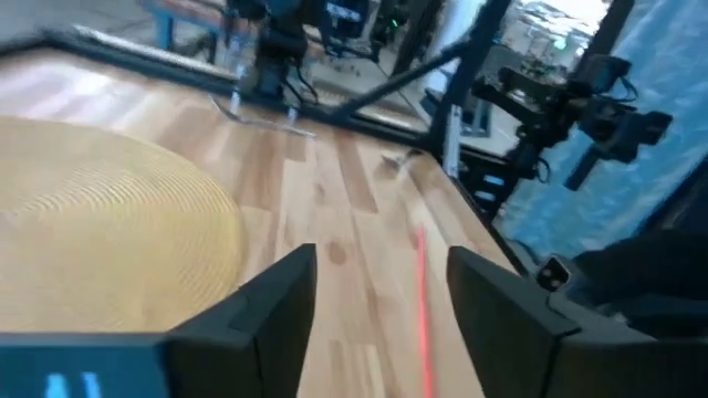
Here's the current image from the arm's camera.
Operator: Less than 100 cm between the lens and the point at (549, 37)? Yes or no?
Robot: no
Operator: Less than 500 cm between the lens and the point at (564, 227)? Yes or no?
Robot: yes
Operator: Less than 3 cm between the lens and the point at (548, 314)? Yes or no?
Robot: no
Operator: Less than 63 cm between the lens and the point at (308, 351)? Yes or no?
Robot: yes
